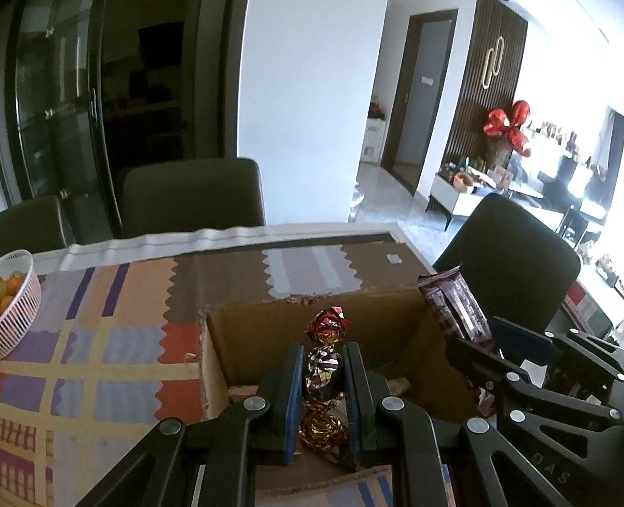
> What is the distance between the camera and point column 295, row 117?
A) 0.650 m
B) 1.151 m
B
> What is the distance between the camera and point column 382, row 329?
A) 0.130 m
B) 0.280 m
B
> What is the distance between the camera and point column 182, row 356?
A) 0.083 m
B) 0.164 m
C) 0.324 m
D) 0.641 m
C
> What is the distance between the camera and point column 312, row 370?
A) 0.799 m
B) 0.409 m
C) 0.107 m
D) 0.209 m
C
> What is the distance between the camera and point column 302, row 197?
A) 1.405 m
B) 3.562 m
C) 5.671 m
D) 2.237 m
A
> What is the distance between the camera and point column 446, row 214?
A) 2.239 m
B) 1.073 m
A
